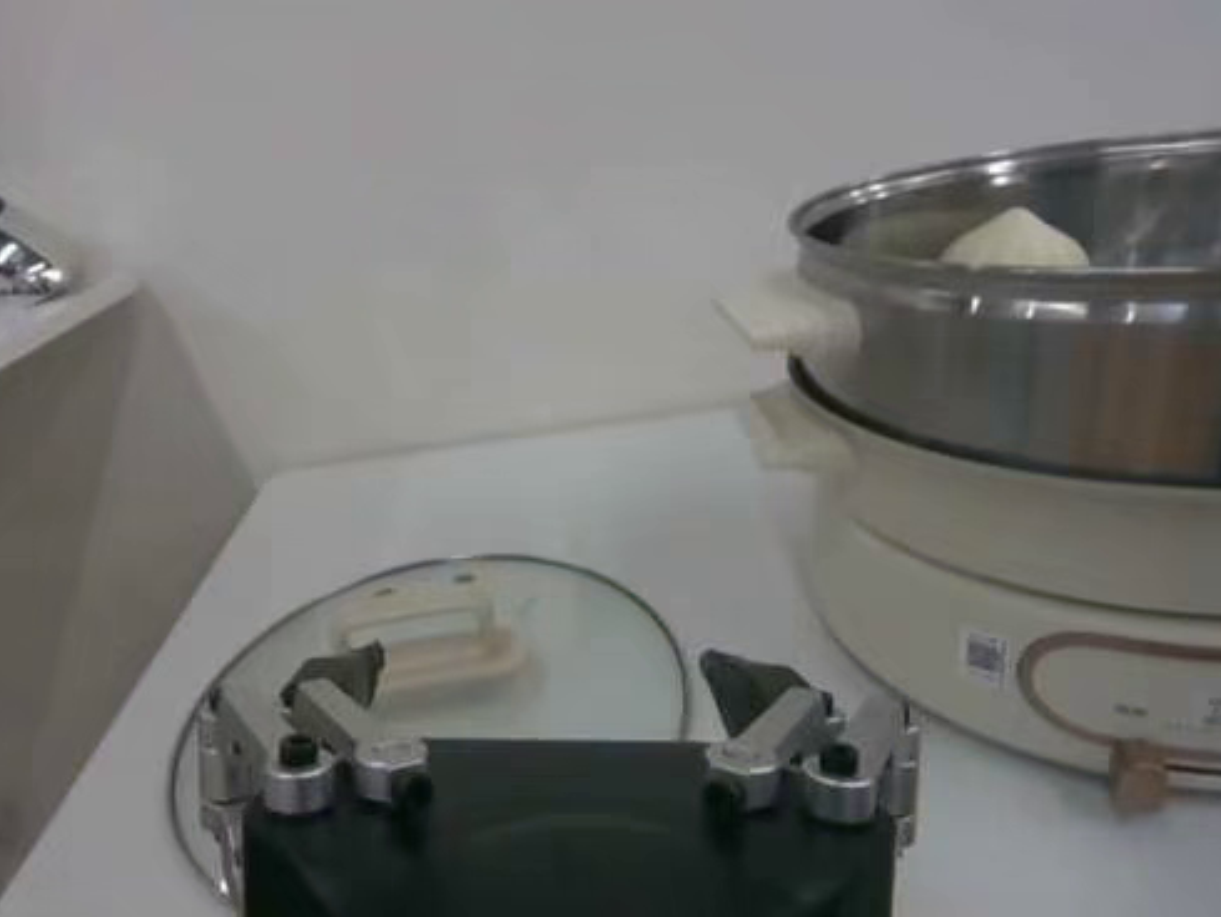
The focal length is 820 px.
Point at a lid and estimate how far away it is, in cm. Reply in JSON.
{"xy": [569, 684], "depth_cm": 45.7}
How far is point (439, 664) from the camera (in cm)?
44.2
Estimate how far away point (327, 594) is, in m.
0.567
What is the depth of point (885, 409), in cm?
33.3
